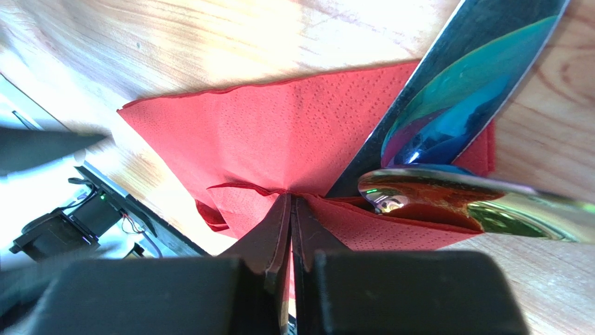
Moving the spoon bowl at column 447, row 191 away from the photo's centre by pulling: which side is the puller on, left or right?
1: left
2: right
2: right
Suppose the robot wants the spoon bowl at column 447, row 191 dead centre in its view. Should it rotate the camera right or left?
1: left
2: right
2: right
